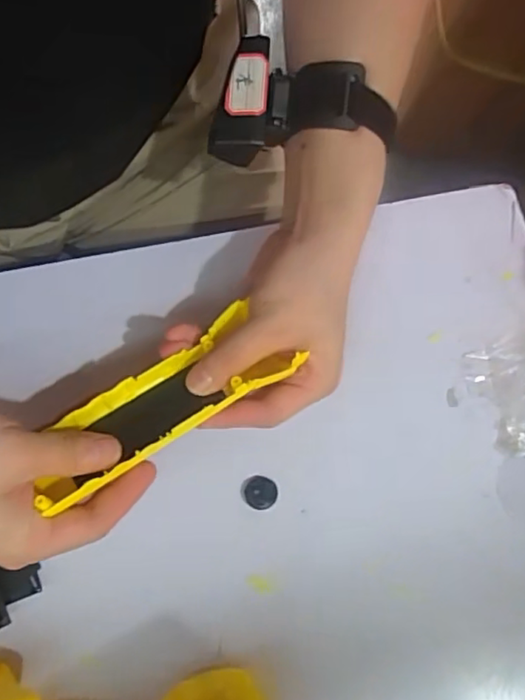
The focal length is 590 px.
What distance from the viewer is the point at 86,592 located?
33.0 centimetres

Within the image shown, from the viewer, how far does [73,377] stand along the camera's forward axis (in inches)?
14.34

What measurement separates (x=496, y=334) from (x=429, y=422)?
0.075 meters

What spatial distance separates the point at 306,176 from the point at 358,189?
3.1cm

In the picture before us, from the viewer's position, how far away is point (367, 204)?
13.45 inches

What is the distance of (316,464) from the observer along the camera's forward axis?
0.372 meters

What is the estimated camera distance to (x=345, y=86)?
13.07 inches

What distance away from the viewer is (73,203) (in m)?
0.393

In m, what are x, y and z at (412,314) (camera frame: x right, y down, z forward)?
(0.095, -0.023, 0.400)

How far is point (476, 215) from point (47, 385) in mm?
311

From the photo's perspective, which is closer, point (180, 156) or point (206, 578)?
point (206, 578)

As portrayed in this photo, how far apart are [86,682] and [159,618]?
0.052 metres

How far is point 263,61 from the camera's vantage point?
13.59 inches

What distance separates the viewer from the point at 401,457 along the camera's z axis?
0.380 meters

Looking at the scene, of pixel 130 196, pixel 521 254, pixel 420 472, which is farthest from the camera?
pixel 130 196

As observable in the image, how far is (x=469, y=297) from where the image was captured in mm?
410

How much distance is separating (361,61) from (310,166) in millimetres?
62

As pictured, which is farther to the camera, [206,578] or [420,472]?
[420,472]

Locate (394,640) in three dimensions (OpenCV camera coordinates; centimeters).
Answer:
(7.3, 16.6, 35.1)

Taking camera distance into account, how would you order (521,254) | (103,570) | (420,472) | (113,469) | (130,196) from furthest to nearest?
(130,196) > (521,254) > (420,472) > (103,570) > (113,469)

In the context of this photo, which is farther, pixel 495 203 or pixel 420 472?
pixel 495 203

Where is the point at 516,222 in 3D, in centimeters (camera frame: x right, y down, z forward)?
(17.0, -8.8, 42.8)

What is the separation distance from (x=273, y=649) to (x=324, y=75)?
1.063ft
